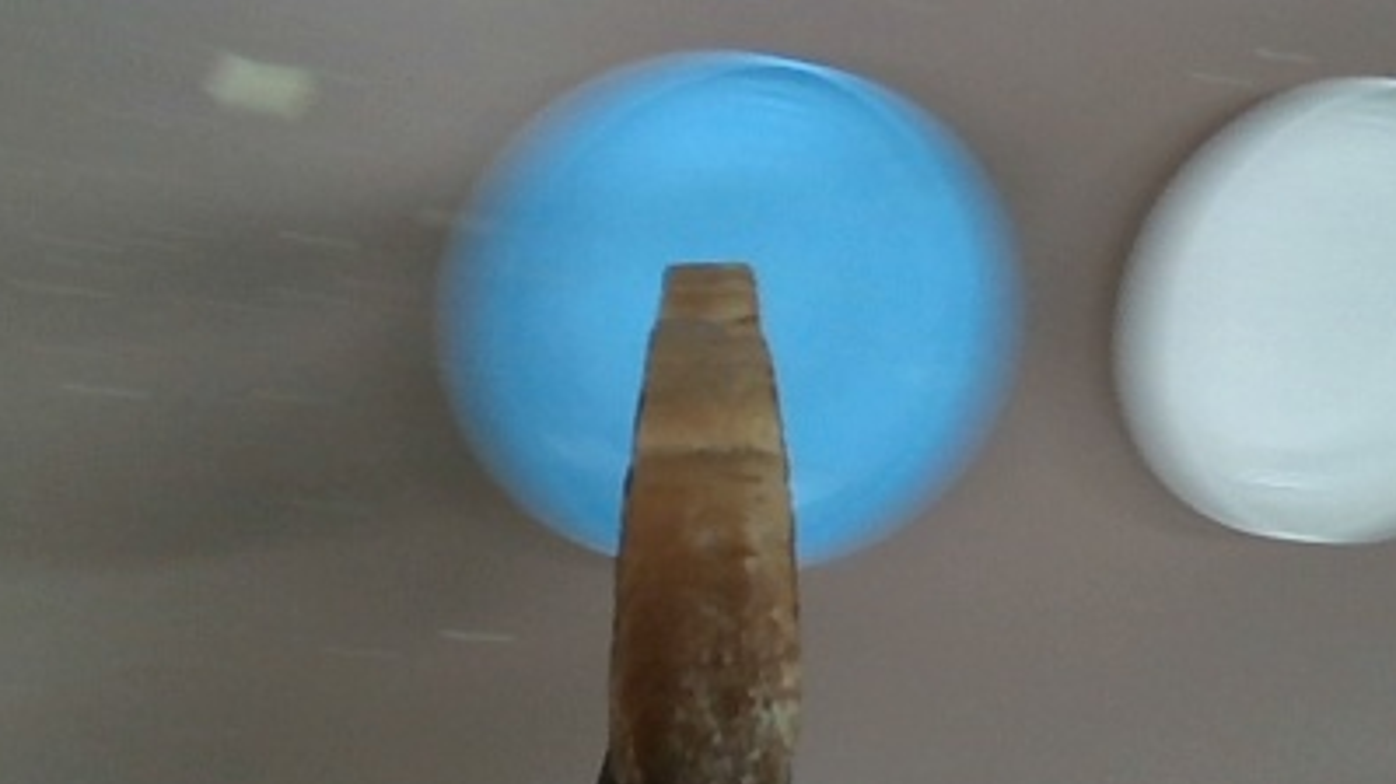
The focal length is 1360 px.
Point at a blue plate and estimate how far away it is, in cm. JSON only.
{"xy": [844, 225], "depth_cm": 51.8}
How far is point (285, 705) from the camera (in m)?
0.527
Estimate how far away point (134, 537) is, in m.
0.497
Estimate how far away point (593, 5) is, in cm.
48.4
